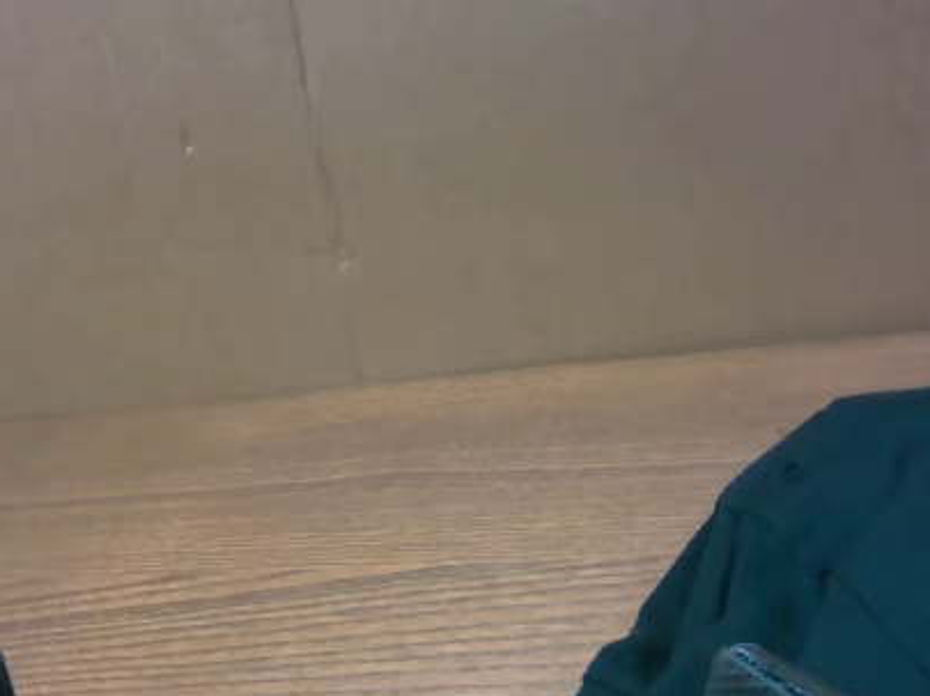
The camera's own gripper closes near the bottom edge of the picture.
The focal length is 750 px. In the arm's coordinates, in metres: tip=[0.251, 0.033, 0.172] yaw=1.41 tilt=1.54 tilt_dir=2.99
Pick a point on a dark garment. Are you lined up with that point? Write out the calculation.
Dark garment: at (892, 554)
Going straight down, the gripper lands: below the picture
Offset right in the picture ~ 0.203 m
Offset up in the picture ~ 0.189 m
Picture right, in the arm's axes = (cos(yaw), sin(yaw)) = (cos(1.41), sin(1.41)) = (0.160, 0.987)
Picture up, in the arm's axes = (-sin(yaw), cos(yaw)) = (-0.987, 0.160)
Move = offset right * picture right + offset up * picture up = 0.203 * (0.160, 0.987) + 0.189 * (-0.987, 0.160) = (-0.154, 0.231) m
Target = tip + move = (0.251, 0.033) + (-0.154, 0.231) = (0.097, 0.264) m
Distance to move = sqrt((-0.154)**2 + 0.231**2) = 0.278 m
Lined up (within 0.02 m)? 0.278 >= 0.02, so no
